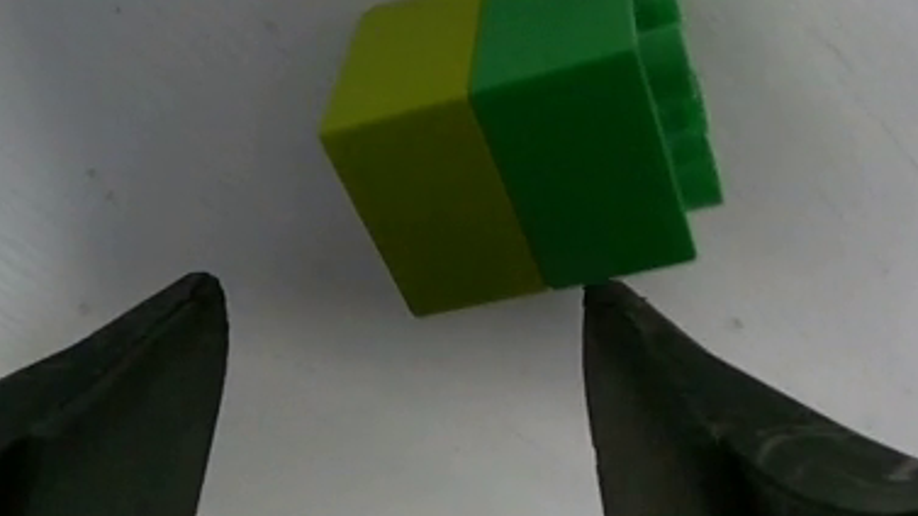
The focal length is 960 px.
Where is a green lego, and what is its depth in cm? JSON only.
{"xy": [585, 96], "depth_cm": 10.5}
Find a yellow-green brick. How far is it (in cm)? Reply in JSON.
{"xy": [407, 147], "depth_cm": 11.2}
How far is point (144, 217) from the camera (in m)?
0.167
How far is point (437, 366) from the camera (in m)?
0.181
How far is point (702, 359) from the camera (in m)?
0.107
